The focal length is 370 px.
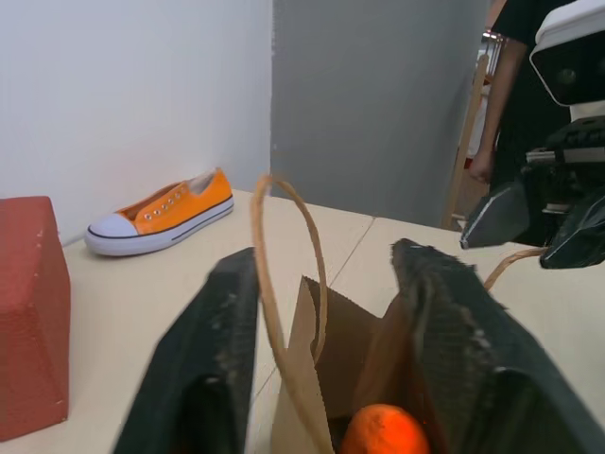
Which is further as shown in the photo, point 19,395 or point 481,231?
point 19,395

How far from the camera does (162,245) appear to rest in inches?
22.27

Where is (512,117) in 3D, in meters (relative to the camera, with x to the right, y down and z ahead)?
(0.515, -0.269, 0.906)

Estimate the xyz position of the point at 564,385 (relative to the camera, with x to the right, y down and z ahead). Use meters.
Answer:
(0.044, 0.026, 0.062)

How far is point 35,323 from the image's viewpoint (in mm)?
270

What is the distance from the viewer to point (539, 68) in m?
0.192

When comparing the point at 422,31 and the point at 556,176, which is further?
the point at 422,31

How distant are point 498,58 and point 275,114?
1.867ft

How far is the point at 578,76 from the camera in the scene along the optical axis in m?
0.183

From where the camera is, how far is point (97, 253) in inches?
21.07

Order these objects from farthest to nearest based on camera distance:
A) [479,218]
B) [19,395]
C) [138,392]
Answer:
1. [19,395]
2. [479,218]
3. [138,392]

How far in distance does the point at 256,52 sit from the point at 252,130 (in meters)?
0.185

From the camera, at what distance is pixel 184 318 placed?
0.231ft

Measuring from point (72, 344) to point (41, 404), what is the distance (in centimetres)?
9.7

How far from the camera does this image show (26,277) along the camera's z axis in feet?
0.927

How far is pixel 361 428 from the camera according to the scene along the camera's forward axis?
0.197m

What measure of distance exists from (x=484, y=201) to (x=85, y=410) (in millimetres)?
347

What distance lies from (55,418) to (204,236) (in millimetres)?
347

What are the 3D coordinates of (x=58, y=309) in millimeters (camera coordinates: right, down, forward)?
(-227, 77, 351)

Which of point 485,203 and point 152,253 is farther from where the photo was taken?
point 152,253

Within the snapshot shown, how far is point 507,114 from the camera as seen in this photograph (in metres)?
0.914

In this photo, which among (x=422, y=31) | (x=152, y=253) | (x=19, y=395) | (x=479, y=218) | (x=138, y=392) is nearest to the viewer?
(x=138, y=392)

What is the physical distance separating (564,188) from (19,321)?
355 millimetres
